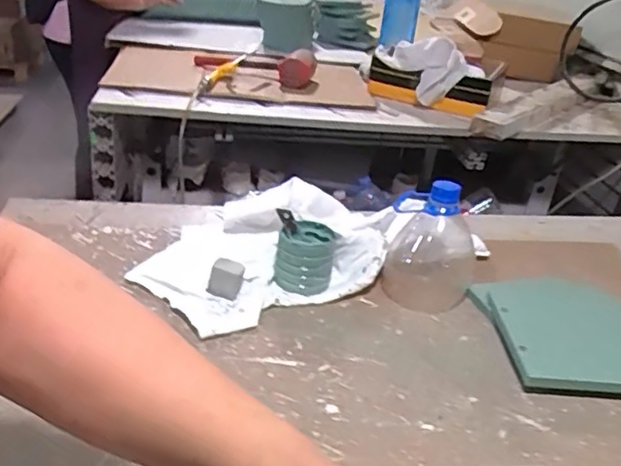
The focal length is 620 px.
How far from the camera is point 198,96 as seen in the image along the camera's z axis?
1.502 metres

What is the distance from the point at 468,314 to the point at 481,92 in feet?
3.088

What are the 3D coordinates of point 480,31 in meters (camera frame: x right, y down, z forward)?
(0.533, -0.632, 1.944)

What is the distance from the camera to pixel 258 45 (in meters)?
2.045

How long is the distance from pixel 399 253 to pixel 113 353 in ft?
1.669

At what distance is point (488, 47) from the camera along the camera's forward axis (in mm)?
2038

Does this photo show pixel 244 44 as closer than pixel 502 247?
No

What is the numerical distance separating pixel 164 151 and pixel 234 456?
1.793m

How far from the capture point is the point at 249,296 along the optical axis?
67.0 cm

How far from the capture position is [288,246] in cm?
68.4

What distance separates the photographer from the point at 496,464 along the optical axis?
51.8 cm

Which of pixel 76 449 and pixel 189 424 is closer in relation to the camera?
pixel 189 424

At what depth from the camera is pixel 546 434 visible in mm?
549

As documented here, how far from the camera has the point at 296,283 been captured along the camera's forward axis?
0.699 m

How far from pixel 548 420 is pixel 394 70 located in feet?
3.948

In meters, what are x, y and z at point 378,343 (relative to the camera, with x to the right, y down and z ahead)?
(0.070, 0.114, 0.641)

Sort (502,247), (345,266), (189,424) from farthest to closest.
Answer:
(502,247), (345,266), (189,424)

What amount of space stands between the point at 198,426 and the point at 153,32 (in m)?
2.110

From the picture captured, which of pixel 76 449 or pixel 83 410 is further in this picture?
pixel 76 449

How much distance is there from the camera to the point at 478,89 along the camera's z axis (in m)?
1.509

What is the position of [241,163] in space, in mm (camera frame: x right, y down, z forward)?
(-211, -213, 1891)

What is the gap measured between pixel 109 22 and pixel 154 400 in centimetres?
200.6

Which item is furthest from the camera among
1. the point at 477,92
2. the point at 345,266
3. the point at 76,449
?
the point at 477,92
